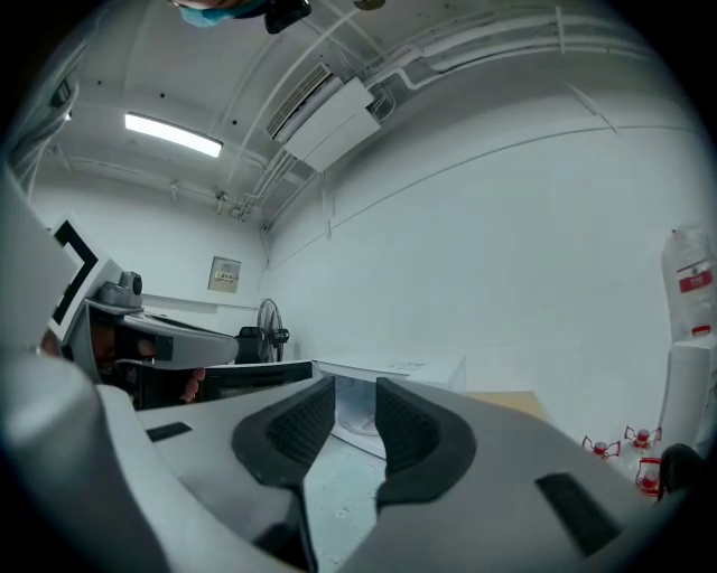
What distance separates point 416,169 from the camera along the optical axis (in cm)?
111.6

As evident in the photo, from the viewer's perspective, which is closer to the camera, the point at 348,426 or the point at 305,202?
the point at 348,426

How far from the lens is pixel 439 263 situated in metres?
0.929

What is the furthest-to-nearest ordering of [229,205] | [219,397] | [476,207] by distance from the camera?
[229,205]
[476,207]
[219,397]

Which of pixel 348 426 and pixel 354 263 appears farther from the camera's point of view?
pixel 354 263

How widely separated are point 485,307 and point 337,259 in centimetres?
120.7

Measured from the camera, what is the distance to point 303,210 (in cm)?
219.8

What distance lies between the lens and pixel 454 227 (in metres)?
0.892

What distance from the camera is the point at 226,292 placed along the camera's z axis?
2.246 metres

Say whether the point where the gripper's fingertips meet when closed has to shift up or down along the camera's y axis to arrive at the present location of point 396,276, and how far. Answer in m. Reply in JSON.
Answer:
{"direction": "up", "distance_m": 0.150}

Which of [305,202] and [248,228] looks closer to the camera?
[305,202]

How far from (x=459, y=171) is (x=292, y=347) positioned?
222.9 centimetres

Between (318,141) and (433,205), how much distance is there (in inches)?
50.52

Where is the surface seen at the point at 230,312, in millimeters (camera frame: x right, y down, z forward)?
(-1982, 329, 2253)

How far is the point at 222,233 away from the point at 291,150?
184.2cm

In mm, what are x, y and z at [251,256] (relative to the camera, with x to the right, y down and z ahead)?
(-1827, -597, 2596)

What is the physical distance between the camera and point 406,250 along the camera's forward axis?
1.087 m

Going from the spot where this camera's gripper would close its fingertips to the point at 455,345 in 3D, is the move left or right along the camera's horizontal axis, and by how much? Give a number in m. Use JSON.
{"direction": "right", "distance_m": 0.520}

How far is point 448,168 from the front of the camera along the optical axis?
94.6 cm

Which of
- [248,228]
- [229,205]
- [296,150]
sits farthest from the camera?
[248,228]

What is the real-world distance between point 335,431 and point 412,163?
1705mm

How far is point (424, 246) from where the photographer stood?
100.8 cm

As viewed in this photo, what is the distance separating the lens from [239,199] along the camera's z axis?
217.8cm

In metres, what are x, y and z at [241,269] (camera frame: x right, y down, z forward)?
(-1.917, -0.370, 2.452)

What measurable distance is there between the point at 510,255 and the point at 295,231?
2.359 m

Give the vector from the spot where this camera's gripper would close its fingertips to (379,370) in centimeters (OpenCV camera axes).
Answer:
(5.6, 13.0, 26.1)

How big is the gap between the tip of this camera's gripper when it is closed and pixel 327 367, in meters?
0.423
